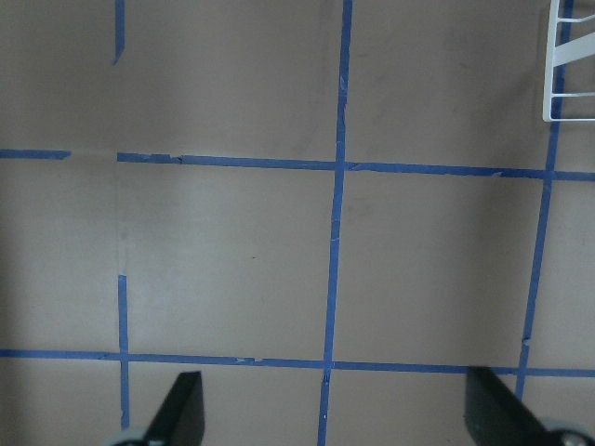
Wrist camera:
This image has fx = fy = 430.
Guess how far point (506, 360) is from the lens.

0.524 m

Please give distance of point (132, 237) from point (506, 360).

0.469 m

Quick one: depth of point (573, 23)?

0.462 m

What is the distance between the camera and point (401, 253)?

0.503 m

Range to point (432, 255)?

0.503 m

